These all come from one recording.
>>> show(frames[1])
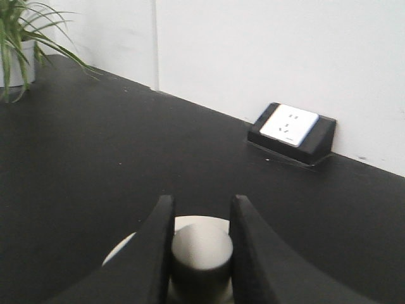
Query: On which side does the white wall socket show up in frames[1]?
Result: Right
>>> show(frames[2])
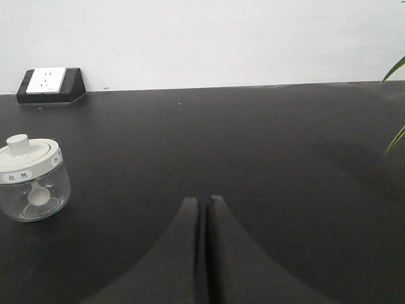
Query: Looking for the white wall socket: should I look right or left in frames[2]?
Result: Left
